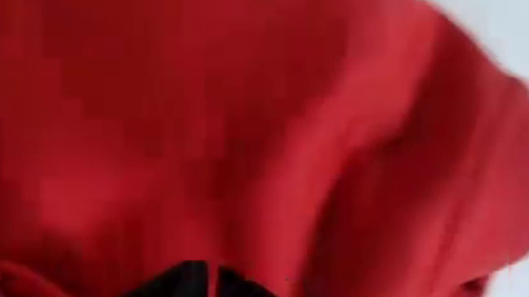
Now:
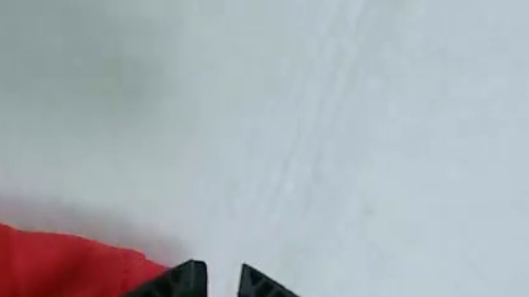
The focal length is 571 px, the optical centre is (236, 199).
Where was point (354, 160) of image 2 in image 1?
out of view
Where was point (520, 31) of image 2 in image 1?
out of view
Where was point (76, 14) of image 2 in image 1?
out of view
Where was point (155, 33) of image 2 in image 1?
out of view
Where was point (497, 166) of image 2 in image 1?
out of view
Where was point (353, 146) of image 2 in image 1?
out of view
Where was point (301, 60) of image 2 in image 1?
out of view
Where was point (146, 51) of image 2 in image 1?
out of view
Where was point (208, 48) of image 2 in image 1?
out of view
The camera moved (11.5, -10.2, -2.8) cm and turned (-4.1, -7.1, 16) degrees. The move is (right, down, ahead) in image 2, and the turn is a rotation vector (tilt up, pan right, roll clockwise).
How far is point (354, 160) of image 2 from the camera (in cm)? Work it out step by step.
In image 1: out of view, so can't triangulate
Estimated depth ≈ 17.7 cm
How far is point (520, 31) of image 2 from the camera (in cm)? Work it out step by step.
In image 1: out of view, so can't triangulate
Estimated depth ≈ 17.0 cm
